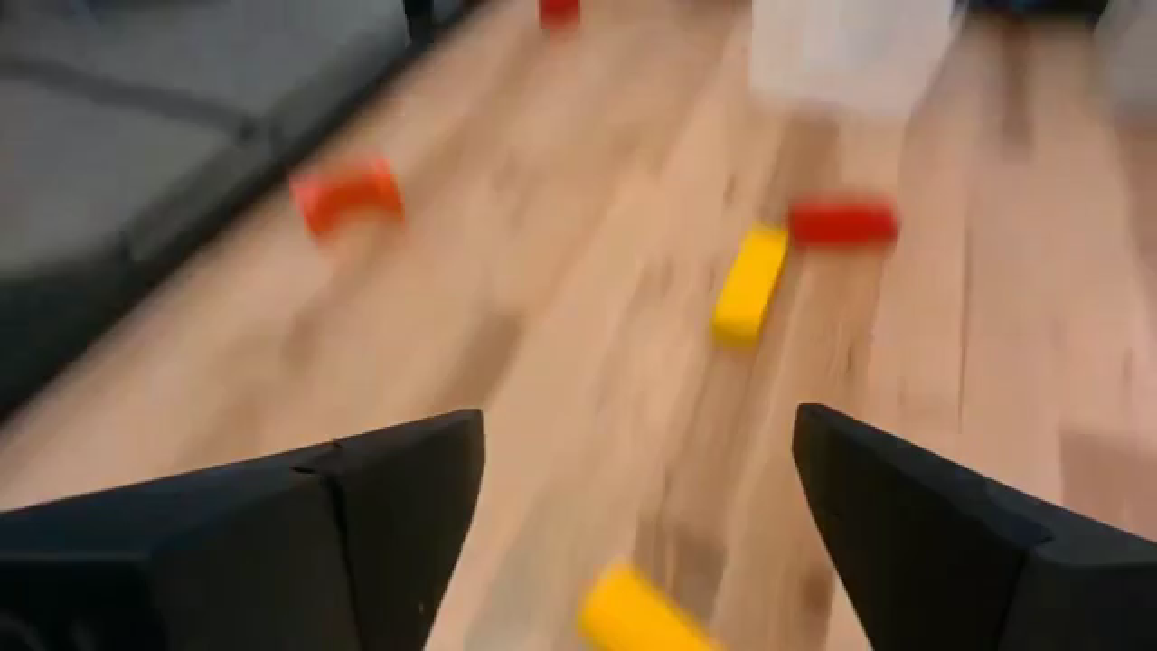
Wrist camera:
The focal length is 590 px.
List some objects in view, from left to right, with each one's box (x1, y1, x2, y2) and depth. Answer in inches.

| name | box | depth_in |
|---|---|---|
| orange block | [291, 159, 405, 239] | 14.8 |
| yellow block | [580, 566, 720, 651] | 8.6 |
| yellow block | [712, 226, 788, 345] | 12.5 |
| white plastic container | [750, 0, 958, 118] | 15.9 |
| red block | [788, 199, 898, 246] | 14.5 |

